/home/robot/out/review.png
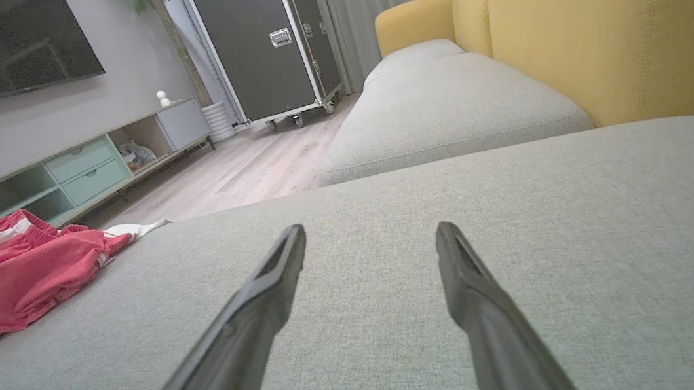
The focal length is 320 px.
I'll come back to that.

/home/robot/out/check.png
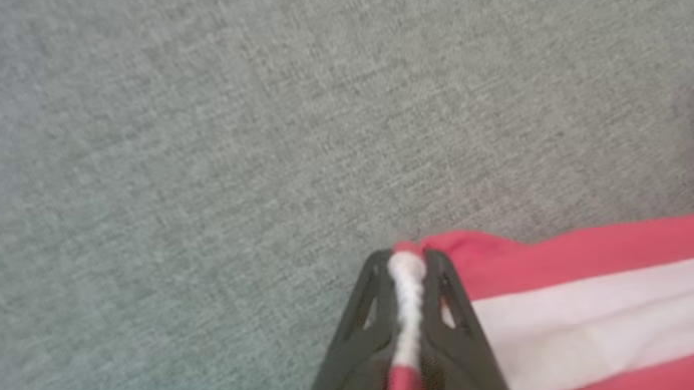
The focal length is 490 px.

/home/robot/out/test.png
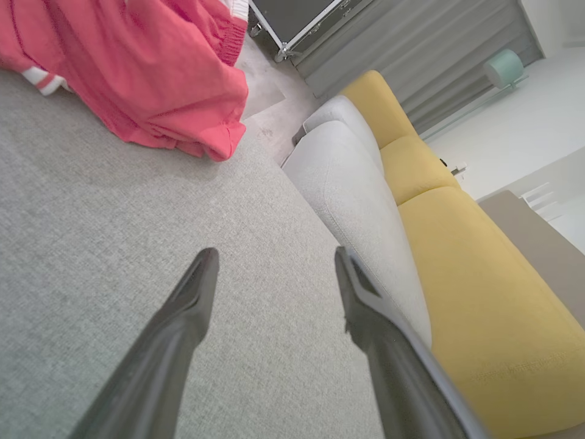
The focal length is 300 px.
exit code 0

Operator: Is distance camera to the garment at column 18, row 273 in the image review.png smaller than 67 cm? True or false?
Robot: True.
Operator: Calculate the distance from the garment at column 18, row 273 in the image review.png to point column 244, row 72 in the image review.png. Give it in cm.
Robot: 260.5 cm.
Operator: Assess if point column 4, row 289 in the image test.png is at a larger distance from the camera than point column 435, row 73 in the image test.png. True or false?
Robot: False.
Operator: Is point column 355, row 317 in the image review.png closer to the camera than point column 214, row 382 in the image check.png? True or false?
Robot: False.
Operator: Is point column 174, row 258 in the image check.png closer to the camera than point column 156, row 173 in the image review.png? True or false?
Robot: True.
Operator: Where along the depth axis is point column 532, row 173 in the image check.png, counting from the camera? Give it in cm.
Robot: 13.1 cm.
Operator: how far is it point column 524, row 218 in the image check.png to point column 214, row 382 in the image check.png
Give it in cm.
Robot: 8.8 cm.
